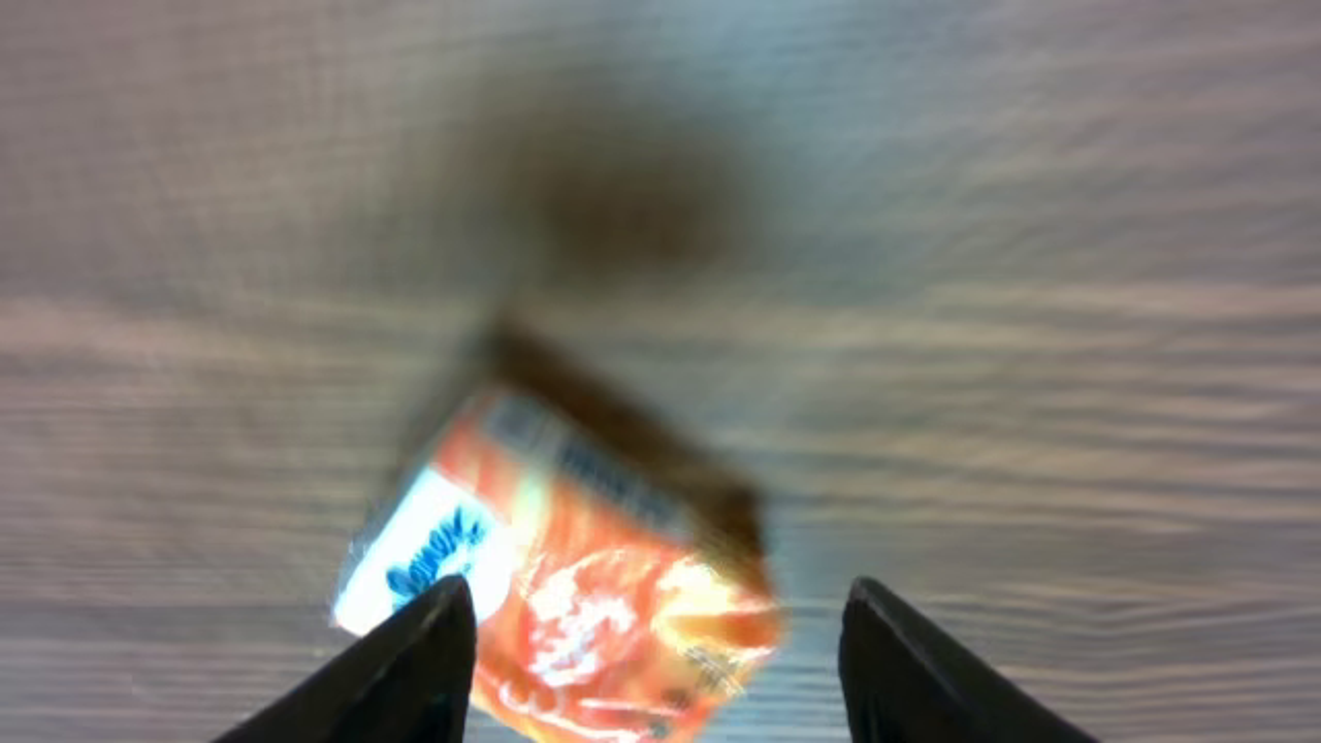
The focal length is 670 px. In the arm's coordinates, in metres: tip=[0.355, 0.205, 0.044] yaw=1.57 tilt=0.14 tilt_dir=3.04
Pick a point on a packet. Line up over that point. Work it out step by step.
Packet: pixel (626, 609)
Going straight down, the gripper lands at: (652, 509)
Gap right in the image ≈ -0.005 m
Gap up in the image ≈ -0.017 m
Image right, in the arm's axes = (cos(yaw), sin(yaw)) = (cos(1.57), sin(1.57)) = (0.001, 1.000)
Image up, in the arm's axes = (-sin(yaw), cos(yaw)) = (-1.000, 0.001)
Move = gap right × image right + gap up × image up = -0.005 × (0.001, 1.000) + (-0.017) × (-1.000, 0.001) = (0.017, -0.005) m
Goal = tip + move = (0.355, 0.205) + (0.017, -0.005) = (0.372, 0.200) m
Distance to move = √(0.017² + (-0.005)²) = 0.018 m
Lined up before the move (within 0.02 m)? 0.018 < 0.02, so yes
